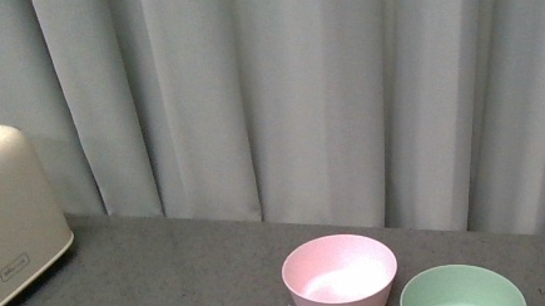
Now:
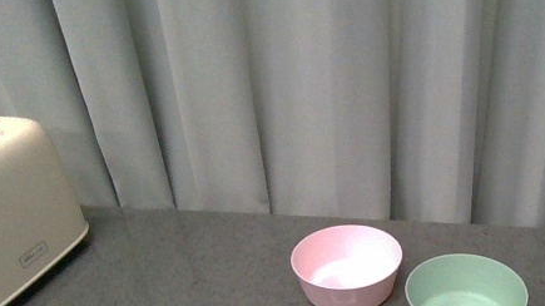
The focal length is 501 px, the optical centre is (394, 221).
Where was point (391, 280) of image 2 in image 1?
[386, 292]
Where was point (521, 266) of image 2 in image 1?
[519, 276]
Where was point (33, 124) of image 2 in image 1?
[13, 132]
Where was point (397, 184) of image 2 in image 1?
[392, 191]
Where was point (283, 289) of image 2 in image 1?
[274, 301]
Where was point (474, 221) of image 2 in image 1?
[470, 227]
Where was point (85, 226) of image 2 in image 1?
[70, 236]
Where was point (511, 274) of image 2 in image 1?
[509, 285]
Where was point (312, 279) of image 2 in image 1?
[304, 291]
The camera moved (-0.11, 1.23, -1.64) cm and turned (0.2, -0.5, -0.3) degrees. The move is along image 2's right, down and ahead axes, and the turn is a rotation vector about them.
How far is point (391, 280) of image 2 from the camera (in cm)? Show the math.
Same point in image 1: (386, 292)
Lens distortion: small
Corrected for the turn = (386, 292) rotated by (-0.2, 0.5, 0.3) degrees = (390, 294)
Parallax in y = 294 - 280 = 14 px
Pixels from centre = 294 - 221 = 73 px
Depth = (focal length * move down - pixels from centre * move ahead) / parallax = (501 * 1.23 - 73 * (-1.64)) / 14 = (616.23 - (-119.72)) / 14 = 735.95 / 14 = 52.6 cm
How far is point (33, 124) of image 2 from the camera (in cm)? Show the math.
Same point in image 1: (13, 132)
Lens distortion: too large to triangulate
Estimated depth: about 55.1 cm
